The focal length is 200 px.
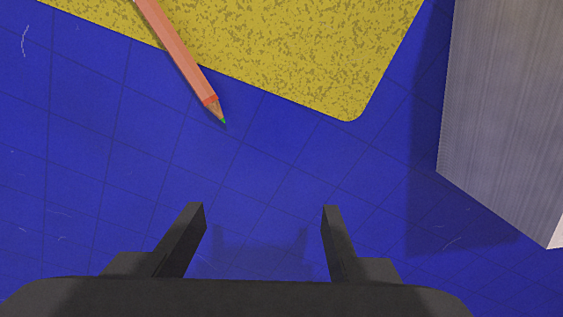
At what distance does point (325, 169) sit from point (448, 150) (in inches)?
3.11

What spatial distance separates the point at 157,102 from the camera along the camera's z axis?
0.423 feet

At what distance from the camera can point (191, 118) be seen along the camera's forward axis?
13.3 centimetres

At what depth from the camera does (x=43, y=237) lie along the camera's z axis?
0.178m

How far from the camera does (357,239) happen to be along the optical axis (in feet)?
0.584

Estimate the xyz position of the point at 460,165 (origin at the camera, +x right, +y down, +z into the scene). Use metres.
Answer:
(0.109, 0.004, 0.124)

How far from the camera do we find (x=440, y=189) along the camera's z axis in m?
0.156

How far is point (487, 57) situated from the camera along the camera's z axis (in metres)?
0.095

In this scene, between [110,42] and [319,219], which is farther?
[319,219]

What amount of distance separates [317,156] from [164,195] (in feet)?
0.397

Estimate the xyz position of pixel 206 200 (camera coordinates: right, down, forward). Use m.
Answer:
(-0.059, 0.033, 0.161)

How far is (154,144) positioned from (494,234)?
0.929ft

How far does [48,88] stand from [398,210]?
255 mm

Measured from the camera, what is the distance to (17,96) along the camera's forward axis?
0.419 feet

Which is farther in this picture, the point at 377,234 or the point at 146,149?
the point at 377,234

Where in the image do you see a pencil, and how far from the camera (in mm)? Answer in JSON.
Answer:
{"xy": [179, 55], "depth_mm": 108}

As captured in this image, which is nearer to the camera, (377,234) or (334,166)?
(334,166)

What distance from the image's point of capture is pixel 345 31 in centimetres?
11.2
